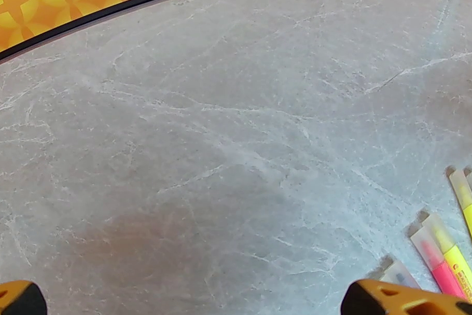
<question>With respect to the gripper, is the yellow pen near (x=466, y=201) located on the left or on the right?
a) right
b) left</question>
<answer>a)</answer>
<question>Robot self-check: advance 3.9 centimeters in gripper direction; still short of the yellow pen near (x=466, y=201)?
a) No
b) Yes</question>
<answer>b)</answer>
